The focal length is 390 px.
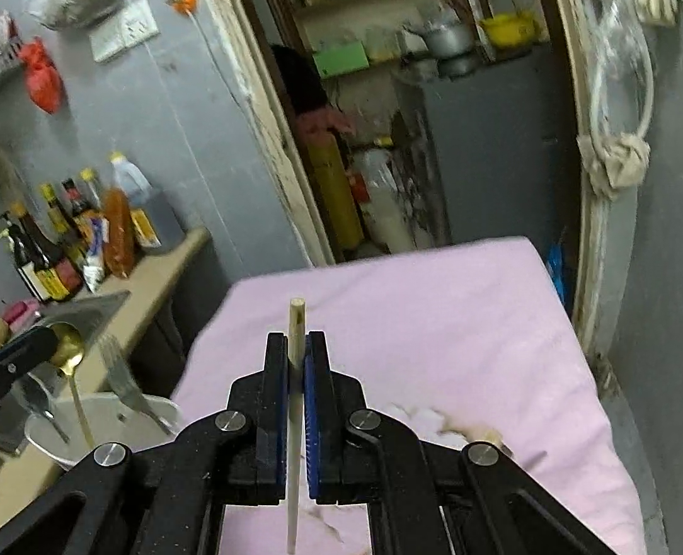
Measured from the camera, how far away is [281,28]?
160.4cm

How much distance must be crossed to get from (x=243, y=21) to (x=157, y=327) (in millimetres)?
742

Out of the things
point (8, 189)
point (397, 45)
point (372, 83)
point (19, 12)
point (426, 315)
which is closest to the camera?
point (426, 315)

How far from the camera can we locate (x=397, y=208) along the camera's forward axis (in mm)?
1774

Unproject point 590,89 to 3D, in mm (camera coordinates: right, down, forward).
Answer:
(546, -375, 627)

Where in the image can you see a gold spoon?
(67, 346)

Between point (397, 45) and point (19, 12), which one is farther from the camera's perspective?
point (397, 45)

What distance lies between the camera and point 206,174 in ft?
2.61

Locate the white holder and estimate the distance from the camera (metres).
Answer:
(102,428), 0.290 metres

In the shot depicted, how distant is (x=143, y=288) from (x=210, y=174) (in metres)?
0.29

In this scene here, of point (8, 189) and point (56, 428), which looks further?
point (8, 189)

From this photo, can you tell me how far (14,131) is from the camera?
718 millimetres

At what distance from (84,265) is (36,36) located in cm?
59.9

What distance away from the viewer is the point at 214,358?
1.570 feet

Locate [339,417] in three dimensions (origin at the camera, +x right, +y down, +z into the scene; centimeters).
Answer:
(0.0, 3.3, 8.8)

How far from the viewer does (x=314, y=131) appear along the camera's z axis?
1.64 metres

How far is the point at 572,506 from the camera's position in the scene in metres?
0.22

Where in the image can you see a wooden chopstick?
(293,425)

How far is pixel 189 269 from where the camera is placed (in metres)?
0.94

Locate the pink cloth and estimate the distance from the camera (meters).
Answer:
[443, 324], 0.431 meters

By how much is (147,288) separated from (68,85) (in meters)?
0.54
